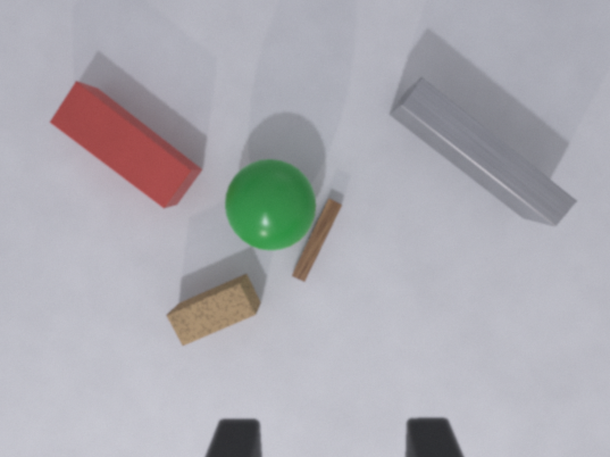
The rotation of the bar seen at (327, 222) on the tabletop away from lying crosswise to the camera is 65°.
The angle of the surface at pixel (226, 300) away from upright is 90°.
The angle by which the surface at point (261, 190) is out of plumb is 67°.
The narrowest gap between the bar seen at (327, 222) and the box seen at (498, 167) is 0.08 m.
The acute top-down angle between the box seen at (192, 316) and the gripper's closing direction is 23°.
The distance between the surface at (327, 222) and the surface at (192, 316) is 0.13 m.
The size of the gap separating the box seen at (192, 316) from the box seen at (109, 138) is 0.07 m.
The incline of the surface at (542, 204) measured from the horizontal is 0°.
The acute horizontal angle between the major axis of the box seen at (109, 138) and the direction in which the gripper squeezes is 39°.
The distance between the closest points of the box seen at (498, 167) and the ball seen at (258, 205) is 0.08 m.
